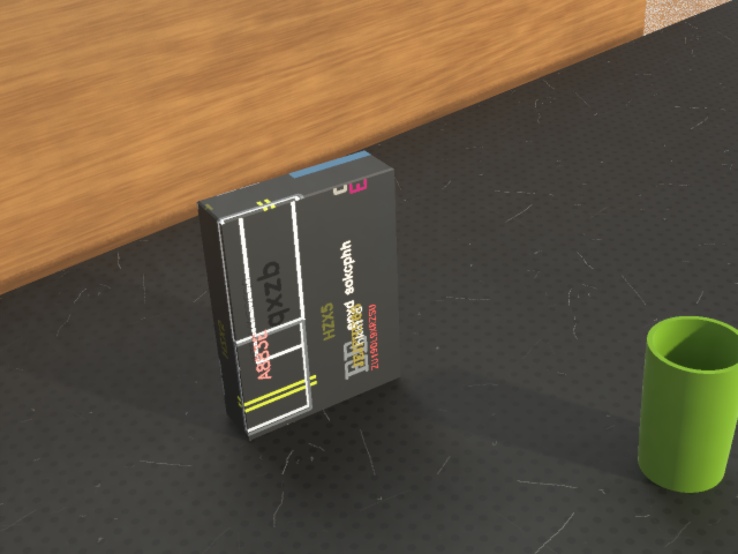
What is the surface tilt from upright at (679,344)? 1 degree
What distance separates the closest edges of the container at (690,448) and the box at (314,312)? 0.121 m
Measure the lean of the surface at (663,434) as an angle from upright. 2 degrees
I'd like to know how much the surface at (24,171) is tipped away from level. 90 degrees
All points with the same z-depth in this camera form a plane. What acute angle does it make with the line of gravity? 31 degrees
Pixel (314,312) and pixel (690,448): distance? 0.174 m
